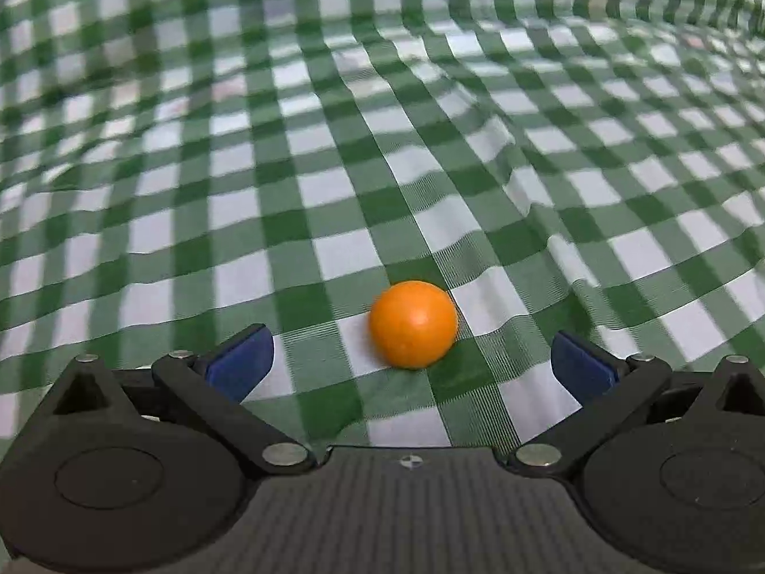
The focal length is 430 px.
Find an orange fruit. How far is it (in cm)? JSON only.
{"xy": [413, 320], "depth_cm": 17.7}
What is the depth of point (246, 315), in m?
0.209
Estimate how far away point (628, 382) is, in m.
0.077
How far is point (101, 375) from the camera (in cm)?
6.9
